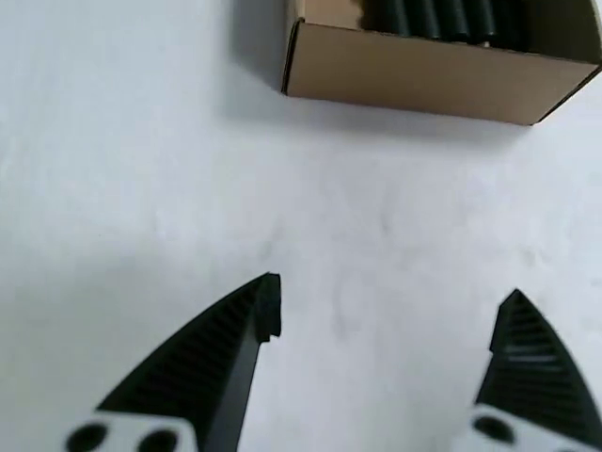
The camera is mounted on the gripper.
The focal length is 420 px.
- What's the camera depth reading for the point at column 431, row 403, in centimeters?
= 19
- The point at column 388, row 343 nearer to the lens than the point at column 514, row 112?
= Yes.
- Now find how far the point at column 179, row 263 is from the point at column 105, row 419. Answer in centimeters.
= 12
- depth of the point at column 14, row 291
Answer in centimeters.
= 18
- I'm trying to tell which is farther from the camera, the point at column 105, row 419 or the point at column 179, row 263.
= point at column 179, row 263
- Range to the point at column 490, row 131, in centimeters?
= 25
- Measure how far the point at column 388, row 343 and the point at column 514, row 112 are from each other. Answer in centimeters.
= 15
